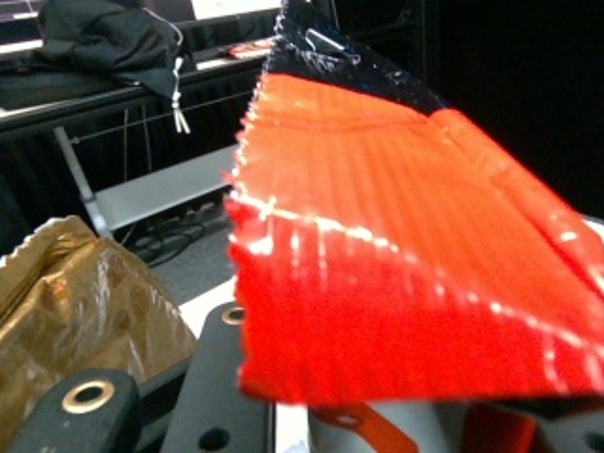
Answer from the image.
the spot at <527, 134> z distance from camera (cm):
119.7
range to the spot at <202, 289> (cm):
149.1
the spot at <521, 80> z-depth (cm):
115.1
